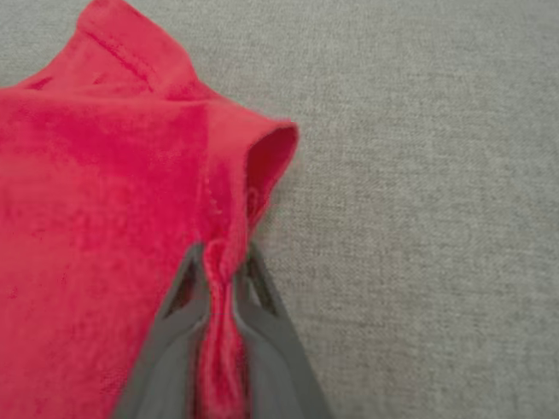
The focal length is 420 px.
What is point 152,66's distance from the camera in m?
0.136

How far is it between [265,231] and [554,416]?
72mm

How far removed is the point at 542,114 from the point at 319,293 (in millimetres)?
97

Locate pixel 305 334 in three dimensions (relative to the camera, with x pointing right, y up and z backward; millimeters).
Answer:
(6, -28, -95)

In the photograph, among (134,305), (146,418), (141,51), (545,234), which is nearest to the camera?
(146,418)

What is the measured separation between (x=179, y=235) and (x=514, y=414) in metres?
0.080

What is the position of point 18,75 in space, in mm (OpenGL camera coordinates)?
(-103, 53, -155)

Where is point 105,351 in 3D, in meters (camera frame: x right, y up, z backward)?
(-0.037, -0.030, -0.086)

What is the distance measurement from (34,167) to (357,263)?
0.091 meters

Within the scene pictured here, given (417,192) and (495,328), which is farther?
(417,192)

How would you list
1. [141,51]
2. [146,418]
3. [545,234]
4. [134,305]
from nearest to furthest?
[146,418] < [134,305] < [545,234] < [141,51]

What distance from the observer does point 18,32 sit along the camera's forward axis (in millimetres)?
177

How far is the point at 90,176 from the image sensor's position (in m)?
0.110

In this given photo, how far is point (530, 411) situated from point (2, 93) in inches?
6.23

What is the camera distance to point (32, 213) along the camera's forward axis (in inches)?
4.01

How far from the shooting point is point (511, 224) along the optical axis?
11.4cm

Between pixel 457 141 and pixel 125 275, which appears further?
pixel 457 141

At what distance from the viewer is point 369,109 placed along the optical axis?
140 mm

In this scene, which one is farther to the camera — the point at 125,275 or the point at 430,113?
the point at 430,113

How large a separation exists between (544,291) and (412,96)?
73 millimetres

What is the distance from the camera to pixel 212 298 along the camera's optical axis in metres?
0.081

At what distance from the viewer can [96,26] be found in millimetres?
142

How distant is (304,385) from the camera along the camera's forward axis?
0.213 feet
